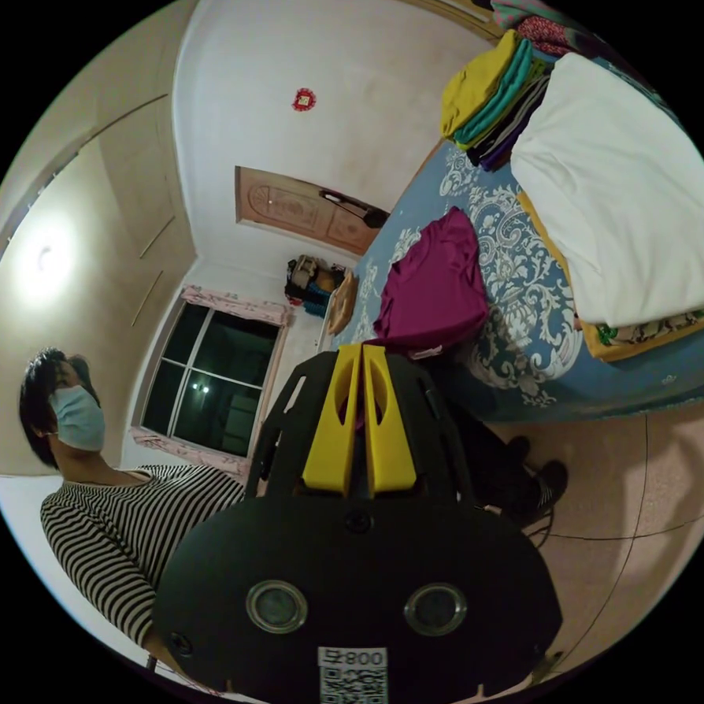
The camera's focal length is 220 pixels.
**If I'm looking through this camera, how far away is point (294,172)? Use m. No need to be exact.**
about 2.6 m

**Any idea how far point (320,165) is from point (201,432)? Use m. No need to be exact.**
about 5.1 m

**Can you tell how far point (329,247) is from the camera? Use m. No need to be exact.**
about 4.0 m

